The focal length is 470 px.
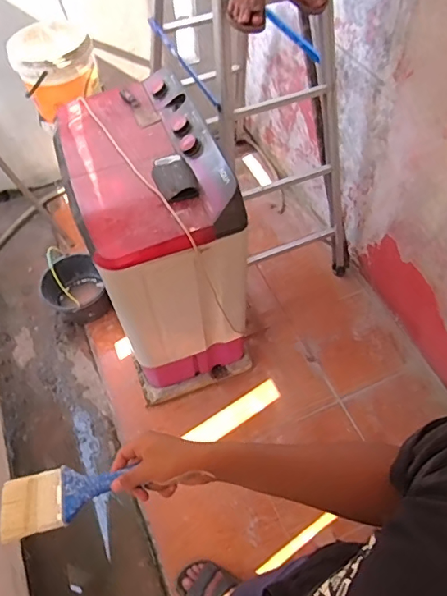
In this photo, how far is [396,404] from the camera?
68.20 inches

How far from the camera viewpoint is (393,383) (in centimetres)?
180.7

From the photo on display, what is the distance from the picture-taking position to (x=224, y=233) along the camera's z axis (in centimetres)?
113.9

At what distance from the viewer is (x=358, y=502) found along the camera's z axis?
0.55 meters

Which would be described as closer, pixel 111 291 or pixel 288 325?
pixel 111 291

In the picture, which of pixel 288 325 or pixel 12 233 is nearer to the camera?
pixel 288 325

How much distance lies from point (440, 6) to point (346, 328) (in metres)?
1.23

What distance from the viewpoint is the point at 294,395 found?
5.839 feet

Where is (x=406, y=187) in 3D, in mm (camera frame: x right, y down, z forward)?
(614, -370, 1552)

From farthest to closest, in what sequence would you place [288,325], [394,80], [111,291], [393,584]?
[288,325] > [394,80] > [111,291] > [393,584]

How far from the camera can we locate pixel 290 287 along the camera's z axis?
6.873ft

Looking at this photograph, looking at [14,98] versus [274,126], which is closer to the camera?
[14,98]

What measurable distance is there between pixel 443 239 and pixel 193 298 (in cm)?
81.5

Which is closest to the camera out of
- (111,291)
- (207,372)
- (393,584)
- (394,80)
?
(393,584)

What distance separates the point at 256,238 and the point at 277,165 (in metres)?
0.44

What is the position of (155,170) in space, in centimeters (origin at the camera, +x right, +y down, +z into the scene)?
(-18.3, -34.3, 124.5)

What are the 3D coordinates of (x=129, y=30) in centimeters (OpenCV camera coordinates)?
(-41.8, -119.4, 206.1)

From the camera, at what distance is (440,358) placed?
1.72m

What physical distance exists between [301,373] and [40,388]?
1003mm

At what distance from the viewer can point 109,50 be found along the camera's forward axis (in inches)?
82.12

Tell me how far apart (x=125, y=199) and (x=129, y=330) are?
0.42 metres

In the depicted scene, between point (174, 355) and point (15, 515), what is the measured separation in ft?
3.05

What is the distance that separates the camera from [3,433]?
167.1cm
